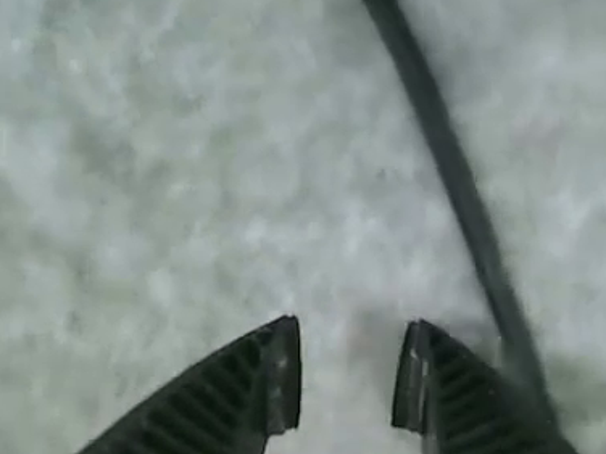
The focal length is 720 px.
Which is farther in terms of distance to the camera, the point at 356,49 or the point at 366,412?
the point at 366,412

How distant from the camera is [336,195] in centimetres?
12.9

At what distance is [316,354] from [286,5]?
2.73 inches

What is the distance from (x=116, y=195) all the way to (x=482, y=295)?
0.074 m

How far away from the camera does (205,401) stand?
104mm

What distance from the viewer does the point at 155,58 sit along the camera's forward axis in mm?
129

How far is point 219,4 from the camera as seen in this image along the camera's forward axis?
0.393ft

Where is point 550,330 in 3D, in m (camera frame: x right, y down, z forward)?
(0.043, 0.018, 0.125)

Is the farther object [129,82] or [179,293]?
[179,293]

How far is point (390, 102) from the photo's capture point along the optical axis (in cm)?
11.6

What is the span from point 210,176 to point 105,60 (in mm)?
28

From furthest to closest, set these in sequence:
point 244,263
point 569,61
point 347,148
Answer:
1. point 244,263
2. point 347,148
3. point 569,61

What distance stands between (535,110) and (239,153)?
5.3 cm

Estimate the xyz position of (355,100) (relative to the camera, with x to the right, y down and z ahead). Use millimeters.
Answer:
(9, -21, 119)

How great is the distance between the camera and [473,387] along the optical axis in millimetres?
107

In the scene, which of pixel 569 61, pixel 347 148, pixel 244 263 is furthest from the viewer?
pixel 244 263

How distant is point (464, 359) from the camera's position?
114 millimetres

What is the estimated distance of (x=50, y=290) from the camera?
0.552 feet

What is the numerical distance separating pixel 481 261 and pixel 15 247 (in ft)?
0.336

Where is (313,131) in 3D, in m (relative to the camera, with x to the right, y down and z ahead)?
(0.002, -0.016, 0.124)

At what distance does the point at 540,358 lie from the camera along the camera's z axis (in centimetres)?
12.8

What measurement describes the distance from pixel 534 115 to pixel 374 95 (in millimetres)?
26

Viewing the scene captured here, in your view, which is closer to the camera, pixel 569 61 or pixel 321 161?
pixel 569 61
